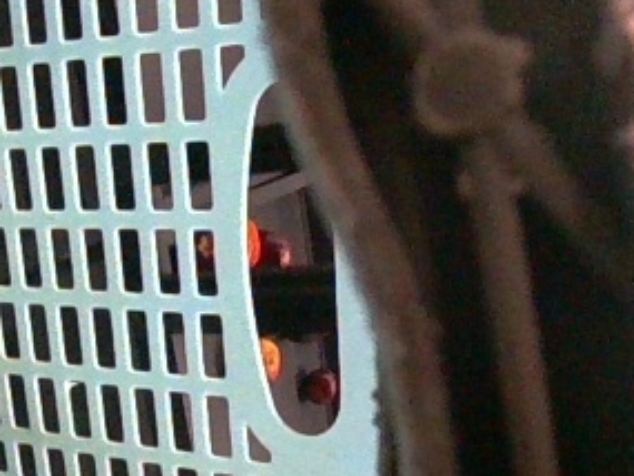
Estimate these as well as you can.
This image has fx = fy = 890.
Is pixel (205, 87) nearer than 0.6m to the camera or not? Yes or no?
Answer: yes
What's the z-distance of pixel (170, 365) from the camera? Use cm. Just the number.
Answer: 30.8
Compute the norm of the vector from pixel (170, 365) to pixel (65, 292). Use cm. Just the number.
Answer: 4.8
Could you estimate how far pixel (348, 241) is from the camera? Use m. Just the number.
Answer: 0.083
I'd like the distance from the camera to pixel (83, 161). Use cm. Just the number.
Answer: 31.9
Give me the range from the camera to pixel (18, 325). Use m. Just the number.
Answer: 0.318
